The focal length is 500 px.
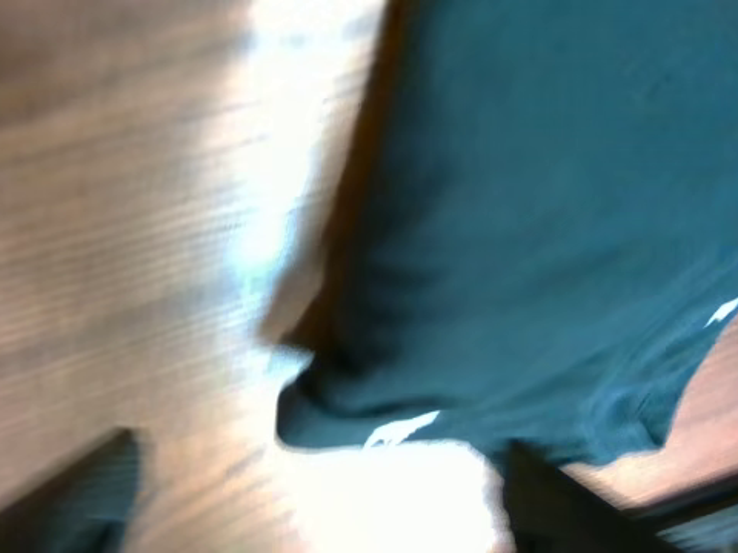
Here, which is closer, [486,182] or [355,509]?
[486,182]

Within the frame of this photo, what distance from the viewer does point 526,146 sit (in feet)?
0.43

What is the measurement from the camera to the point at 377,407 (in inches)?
6.48

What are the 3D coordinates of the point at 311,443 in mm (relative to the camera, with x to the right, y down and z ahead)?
(-21, 60, 180)

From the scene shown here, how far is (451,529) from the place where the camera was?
0.31 meters

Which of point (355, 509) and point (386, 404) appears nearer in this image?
point (386, 404)

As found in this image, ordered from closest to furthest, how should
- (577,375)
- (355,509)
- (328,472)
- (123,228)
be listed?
(123,228)
(577,375)
(328,472)
(355,509)

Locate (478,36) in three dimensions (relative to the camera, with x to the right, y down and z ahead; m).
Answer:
(0.026, -0.058, 0.123)

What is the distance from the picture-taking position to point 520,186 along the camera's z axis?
5.27 inches

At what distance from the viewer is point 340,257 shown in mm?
165

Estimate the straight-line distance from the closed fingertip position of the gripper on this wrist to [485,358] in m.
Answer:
0.08

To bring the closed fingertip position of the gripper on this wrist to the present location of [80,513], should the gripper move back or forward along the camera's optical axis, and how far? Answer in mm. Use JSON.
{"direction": "back", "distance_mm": 31}

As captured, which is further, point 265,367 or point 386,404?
point 265,367

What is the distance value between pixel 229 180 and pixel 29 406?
0.11 m

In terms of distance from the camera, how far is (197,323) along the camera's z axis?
0.17 meters

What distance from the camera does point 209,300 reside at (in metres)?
0.16

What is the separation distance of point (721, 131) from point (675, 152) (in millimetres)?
17

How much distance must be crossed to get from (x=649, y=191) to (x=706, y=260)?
0.110 feet

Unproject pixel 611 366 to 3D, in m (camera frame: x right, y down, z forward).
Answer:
(0.086, 0.032, 0.187)

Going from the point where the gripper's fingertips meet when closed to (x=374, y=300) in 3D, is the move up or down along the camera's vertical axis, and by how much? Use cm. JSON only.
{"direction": "up", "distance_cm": 2.7}

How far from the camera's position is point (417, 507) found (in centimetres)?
28.3

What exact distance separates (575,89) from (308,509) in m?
0.22

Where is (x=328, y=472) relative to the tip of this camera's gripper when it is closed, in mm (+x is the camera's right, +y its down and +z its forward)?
(-10, 60, 144)

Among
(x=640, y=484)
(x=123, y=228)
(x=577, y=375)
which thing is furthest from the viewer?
(x=640, y=484)

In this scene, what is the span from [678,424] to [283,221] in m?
0.27

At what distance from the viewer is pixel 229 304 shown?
0.16 meters

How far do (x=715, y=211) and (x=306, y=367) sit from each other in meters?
0.14
